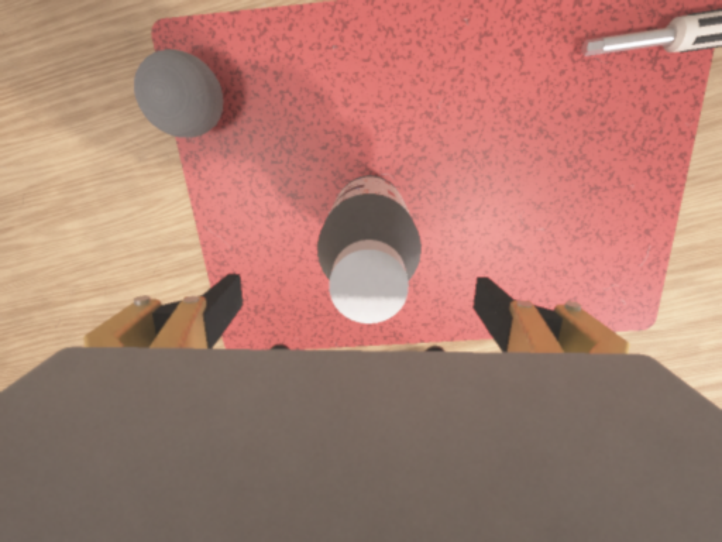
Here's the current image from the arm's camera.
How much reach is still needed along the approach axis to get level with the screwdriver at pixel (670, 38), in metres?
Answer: 0.131
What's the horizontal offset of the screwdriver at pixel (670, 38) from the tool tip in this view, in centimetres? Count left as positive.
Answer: -19.4
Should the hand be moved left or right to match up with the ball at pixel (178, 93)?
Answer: left
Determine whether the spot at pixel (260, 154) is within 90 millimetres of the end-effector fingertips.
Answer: No.
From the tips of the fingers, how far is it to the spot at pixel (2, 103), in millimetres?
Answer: 312
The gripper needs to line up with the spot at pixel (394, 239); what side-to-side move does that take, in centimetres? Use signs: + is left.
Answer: -1.5
